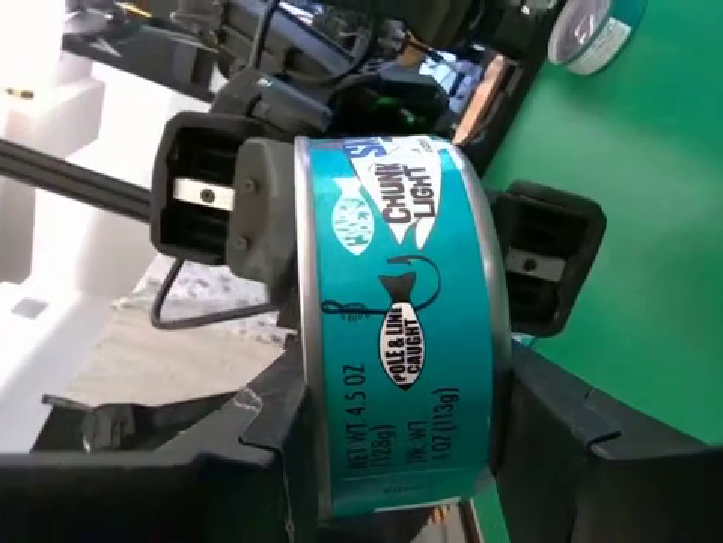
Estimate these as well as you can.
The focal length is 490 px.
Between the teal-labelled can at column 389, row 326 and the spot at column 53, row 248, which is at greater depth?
The spot at column 53, row 248
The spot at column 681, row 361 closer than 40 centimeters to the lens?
Yep
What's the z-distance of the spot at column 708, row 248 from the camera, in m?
Approx. 0.275 meters
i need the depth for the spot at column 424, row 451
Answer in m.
Approx. 0.084 meters
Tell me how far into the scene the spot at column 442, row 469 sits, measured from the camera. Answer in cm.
Approx. 8.7 centimeters
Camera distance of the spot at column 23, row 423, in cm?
Approx. 311.3 centimeters
